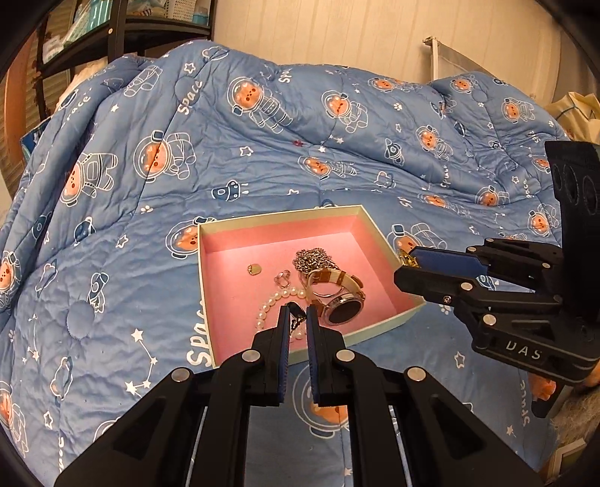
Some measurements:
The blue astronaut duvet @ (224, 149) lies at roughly 355 mm from the camera.
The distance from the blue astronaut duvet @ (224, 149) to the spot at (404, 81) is 633 mm.
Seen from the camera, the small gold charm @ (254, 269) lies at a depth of 250 mm.
